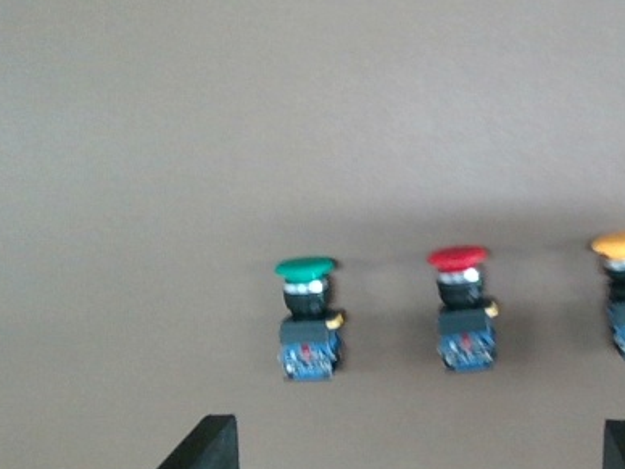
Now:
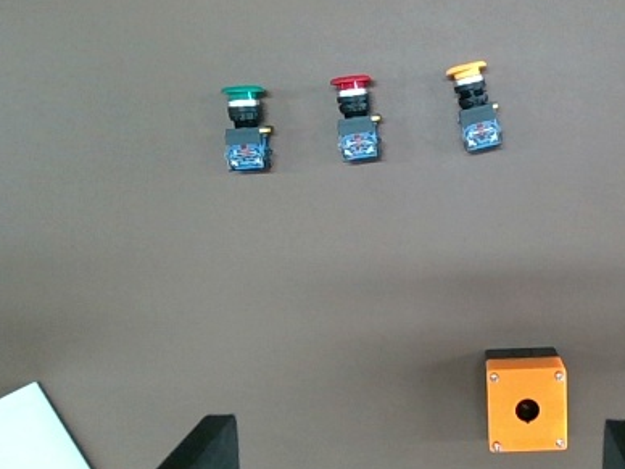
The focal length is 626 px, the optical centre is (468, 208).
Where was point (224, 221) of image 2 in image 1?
[276, 444]
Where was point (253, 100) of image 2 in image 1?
[319, 283]
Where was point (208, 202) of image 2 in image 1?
[254, 417]
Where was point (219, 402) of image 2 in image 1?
out of view
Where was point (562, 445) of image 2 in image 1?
out of view
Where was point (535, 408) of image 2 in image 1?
out of view
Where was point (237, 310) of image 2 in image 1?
out of view
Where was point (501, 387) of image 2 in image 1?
out of view
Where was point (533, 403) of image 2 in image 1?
out of view
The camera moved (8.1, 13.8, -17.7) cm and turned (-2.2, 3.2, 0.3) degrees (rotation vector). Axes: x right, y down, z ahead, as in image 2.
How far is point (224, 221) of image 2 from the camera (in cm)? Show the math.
In image 1: (276, 444)
Lens distortion: small
With the camera's turn undone = (276, 444) rotated by (2.2, -3.2, -0.3) degrees = (241, 422)
Disparity in y = 422 − 221 = 201 px
Pixels from centre = 422 − 208 = 214 px
Depth = (focal length × move down − pixels from centre × move ahead) / disparity = (626 × 13.8 − 214 × (-17.7)) / 201 = (8638.8 − (-3787.8)) / 201 = 12426.6 / 201 = 61.8 cm
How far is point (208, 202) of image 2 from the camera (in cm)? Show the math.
In image 1: (254, 417)
Lens distortion: small
With the camera's turn undone = (254, 417) rotated by (2.2, -3.2, -0.3) degrees = (218, 396)
Disparity in y = 396 − 202 = 194 px
Pixels from centre = 396 − 208 = 188 px
Depth = (focal length × move down − pixels from centre × move ahead) / disparity = (626 × 13.8 − 188 × (-17.7)) / 194 = (8638.8 − (-3327.6)) / 194 = 11966.4 / 194 = 61.7 cm
